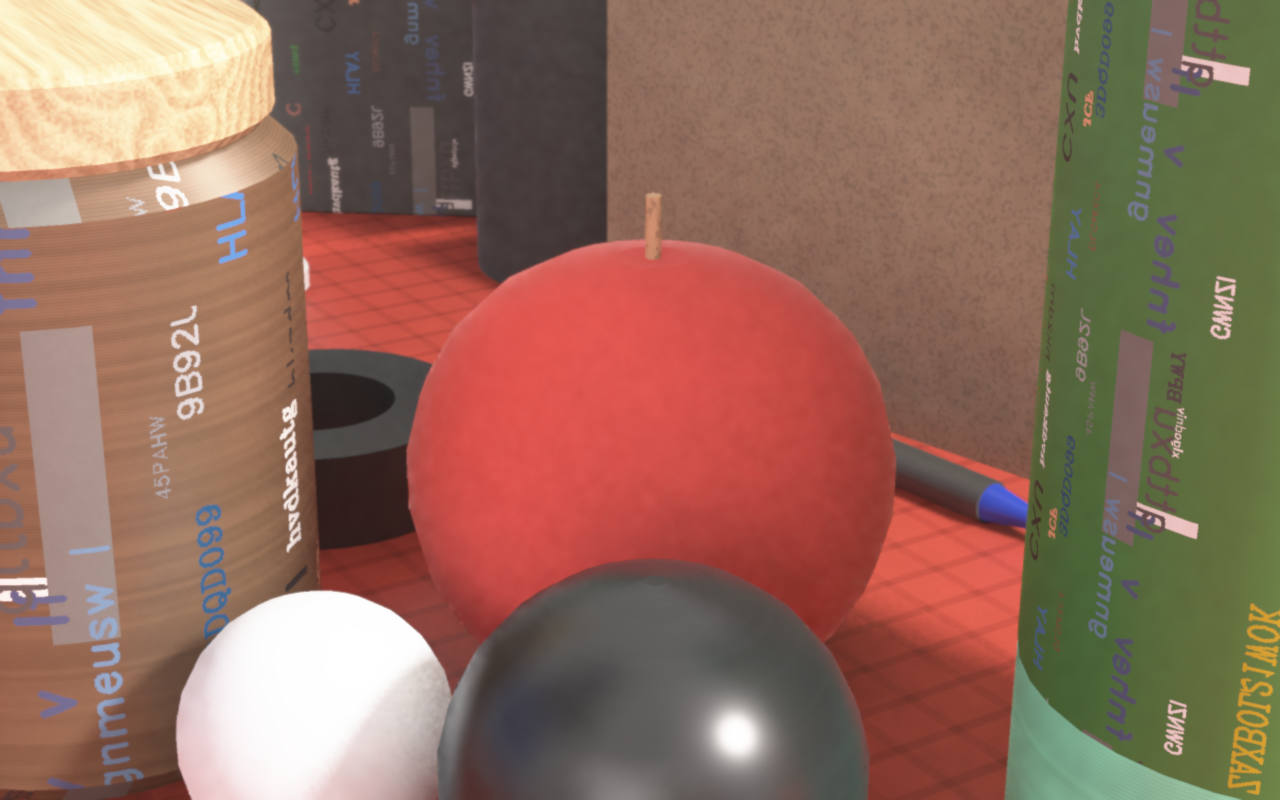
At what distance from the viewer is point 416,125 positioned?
60.5 centimetres

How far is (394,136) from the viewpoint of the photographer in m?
0.61

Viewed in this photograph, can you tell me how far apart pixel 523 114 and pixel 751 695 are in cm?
30.1

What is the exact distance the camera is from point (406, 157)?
1.996ft

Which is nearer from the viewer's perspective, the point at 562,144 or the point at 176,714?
the point at 176,714

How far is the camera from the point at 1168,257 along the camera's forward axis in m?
0.24

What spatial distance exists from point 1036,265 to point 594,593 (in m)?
0.19

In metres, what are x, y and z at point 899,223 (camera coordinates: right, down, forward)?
(0.055, -0.037, 0.447)

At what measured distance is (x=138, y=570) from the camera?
30.7 cm

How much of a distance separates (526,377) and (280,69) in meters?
0.31

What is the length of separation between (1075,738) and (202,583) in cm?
12.9

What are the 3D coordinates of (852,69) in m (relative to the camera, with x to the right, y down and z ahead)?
(0.045, -0.069, 0.445)

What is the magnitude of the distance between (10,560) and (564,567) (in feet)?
0.26

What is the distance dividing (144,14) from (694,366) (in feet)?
0.32

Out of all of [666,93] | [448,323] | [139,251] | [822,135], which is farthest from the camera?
[448,323]

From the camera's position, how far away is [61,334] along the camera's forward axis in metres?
0.29

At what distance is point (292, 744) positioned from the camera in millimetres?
286

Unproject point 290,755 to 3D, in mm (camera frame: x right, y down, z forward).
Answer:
(-47, 48, 285)

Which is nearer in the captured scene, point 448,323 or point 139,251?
point 139,251

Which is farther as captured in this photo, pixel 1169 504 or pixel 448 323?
pixel 448 323

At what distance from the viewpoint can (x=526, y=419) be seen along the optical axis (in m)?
0.32

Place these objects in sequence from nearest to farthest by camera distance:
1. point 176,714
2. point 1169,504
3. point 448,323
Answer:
point 1169,504, point 176,714, point 448,323

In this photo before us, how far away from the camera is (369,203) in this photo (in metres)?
0.61
